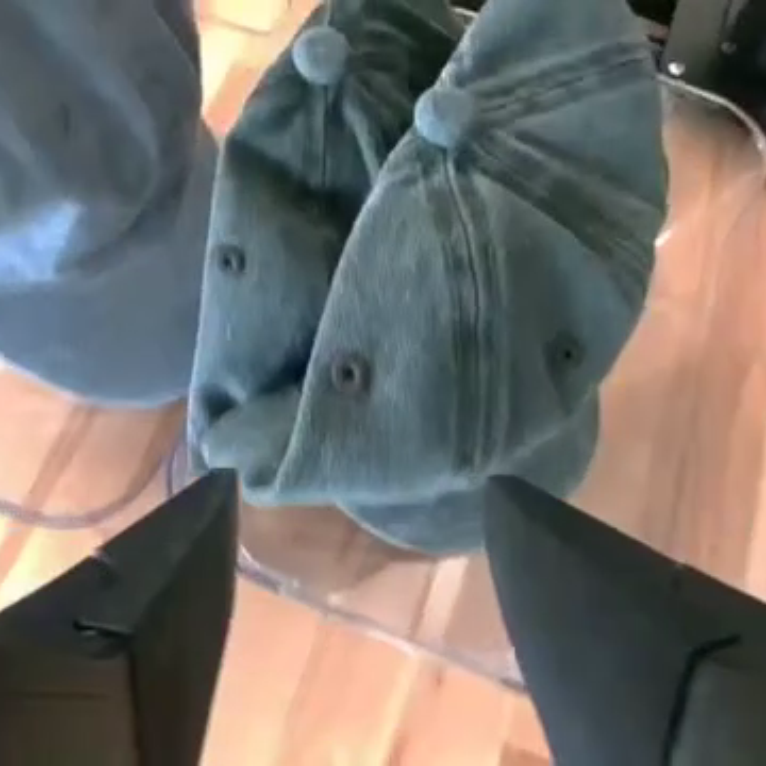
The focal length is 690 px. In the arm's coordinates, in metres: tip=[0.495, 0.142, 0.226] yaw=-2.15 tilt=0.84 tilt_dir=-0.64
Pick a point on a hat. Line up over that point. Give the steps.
Hat: pixel (492, 275)
Going straight down, the gripper lands at: (310, 663)
Error right in the image ≈ 0.029 m
Error up in the image ≈ 0.058 m
Image right, in the arm's axes = (cos(yaw), sin(yaw)) = (cos(-2.15), sin(-2.15)) = (-0.547, -0.837)
Image up, in the arm's axes = (-sin(yaw), cos(yaw)) = (0.837, -0.547)
Move = error right × image right + error up × image up = 0.029 × (-0.547, -0.837) + 0.058 × (0.837, -0.547) = (0.033, -0.056) m
Target = tip + move = (0.495, 0.142) + (0.033, -0.056) = (0.528, 0.086) m
Length of the move = √(0.033² + (-0.056)²) = 0.065 m
Lined up before the move (within 0.02 m)? 0.065 ≥ 0.02, so no
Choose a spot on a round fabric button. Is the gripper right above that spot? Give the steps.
Round fabric button: pixel (445, 107)
Going straight down, the gripper lands at: (310, 663)
Error right in the image ≈ 0.017 m
Error up in the image ≈ 0.090 m
Image right, in the arm's axes = (cos(yaw), sin(yaw)) = (cos(-2.15), sin(-2.15)) = (-0.547, -0.837)
Image up, in the arm's axes = (-sin(yaw), cos(yaw)) = (0.837, -0.547)
Move = error right × image right + error up × image up = 0.017 × (-0.547, -0.837) + 0.090 × (0.837, -0.547) = (0.066, -0.063) m
Target = tip + move = (0.495, 0.142) + (0.066, -0.063) = (0.561, 0.079) m
Length of the move = √(0.066² + (-0.063)²) = 0.091 m
Lined up (within 0.02 m)? 0.091 ≥ 0.02, so no
